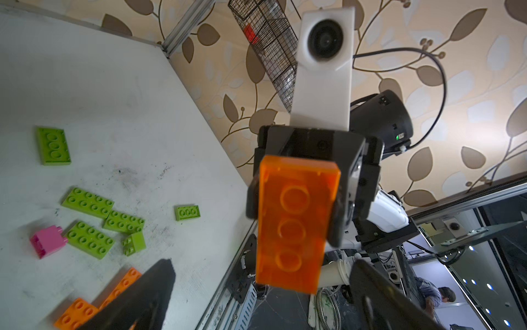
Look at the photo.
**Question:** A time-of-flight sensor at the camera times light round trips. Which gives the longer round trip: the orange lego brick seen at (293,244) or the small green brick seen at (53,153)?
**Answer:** the small green brick

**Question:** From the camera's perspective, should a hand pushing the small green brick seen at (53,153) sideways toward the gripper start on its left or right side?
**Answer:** left

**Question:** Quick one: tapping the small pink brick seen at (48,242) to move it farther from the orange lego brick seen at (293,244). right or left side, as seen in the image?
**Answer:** right

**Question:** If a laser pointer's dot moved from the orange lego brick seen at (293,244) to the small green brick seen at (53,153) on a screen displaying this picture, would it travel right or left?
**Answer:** left

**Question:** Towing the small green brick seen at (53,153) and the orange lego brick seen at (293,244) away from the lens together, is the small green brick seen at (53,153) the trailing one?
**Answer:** no

